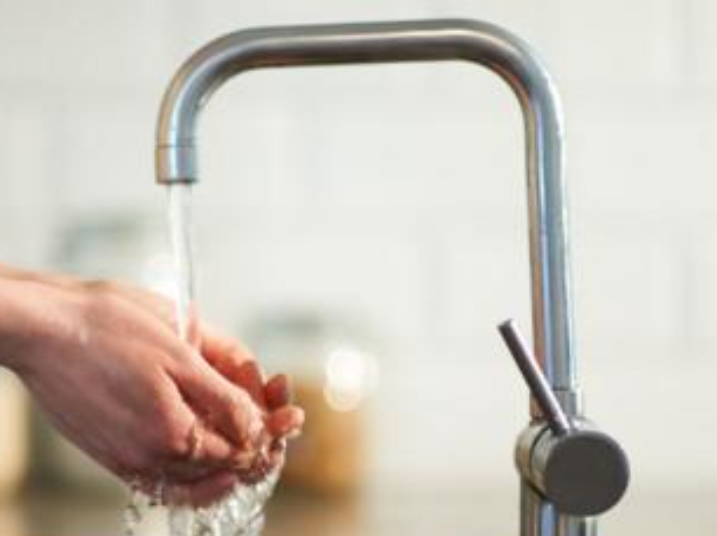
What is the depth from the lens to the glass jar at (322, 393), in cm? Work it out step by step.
Opposite edges: (305, 312), (349, 494)
Physical size across the view ≈ 14.9 cm
Apparent size = √((349 - 305)² + (494 - 312)²) = 187 px
Focal length ≈ 2800 px
Distance from the camera = focal length × physical size / apparent size = 2800 × 14.9 / 187 = 223.1 cm
